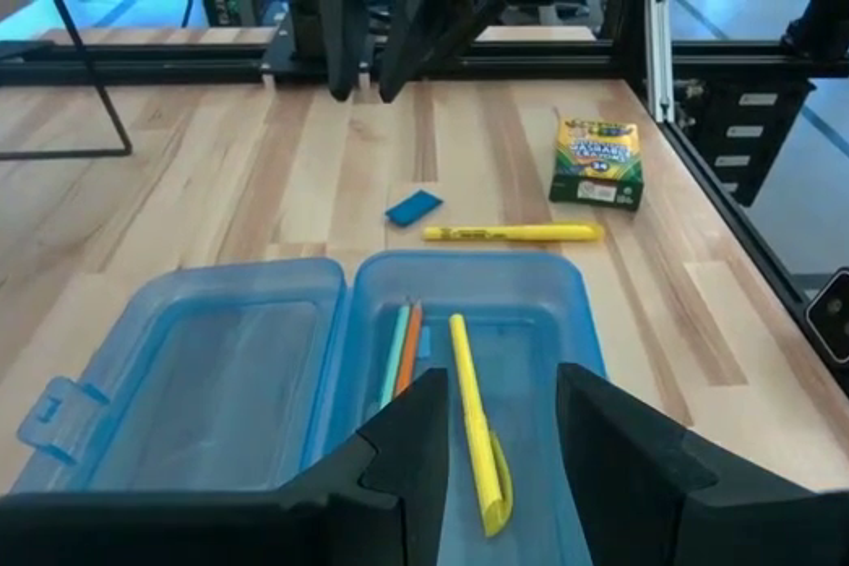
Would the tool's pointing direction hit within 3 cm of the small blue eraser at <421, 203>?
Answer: No.
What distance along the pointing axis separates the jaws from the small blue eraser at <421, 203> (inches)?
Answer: 13.4 in from the fingertips.
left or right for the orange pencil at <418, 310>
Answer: Should be left.
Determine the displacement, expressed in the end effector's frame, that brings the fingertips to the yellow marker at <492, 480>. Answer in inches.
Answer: It's 0.3 in right, 4.5 in down and 4.4 in forward in the gripper's frame.
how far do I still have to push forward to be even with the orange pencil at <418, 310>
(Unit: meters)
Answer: 0.225 m along the approach axis.
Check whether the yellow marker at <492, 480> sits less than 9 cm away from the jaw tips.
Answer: No.
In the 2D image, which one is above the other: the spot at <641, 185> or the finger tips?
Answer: The spot at <641, 185> appears above the finger tips in the 2D image.
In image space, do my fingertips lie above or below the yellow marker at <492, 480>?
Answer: The fingertips appear above the yellow marker at <492, 480> in the image.
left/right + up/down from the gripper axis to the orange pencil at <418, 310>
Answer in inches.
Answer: In the gripper frame, pointing the fingers straight at the orange pencil at <418, 310> calls for a shift of 1.3 in left and 2.8 in down.
